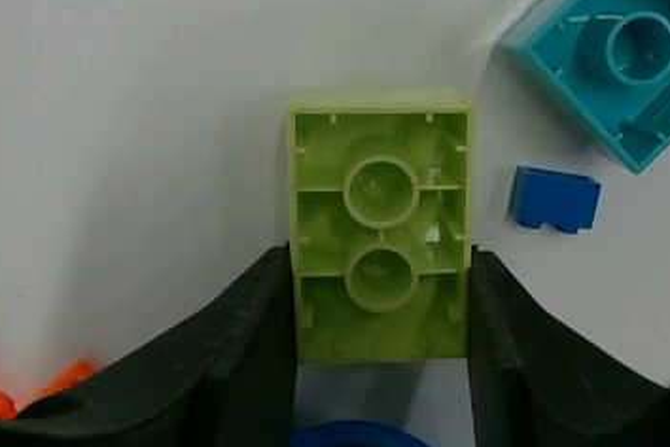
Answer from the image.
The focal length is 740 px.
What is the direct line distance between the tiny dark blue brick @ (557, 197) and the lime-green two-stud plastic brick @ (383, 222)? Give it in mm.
Around 41 mm.
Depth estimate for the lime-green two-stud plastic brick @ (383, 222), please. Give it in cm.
Around 12 cm.
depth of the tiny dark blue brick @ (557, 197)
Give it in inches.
Around 6 in.
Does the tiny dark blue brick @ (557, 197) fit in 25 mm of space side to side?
Yes.
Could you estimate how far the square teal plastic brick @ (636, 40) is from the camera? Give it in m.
Around 0.13 m.
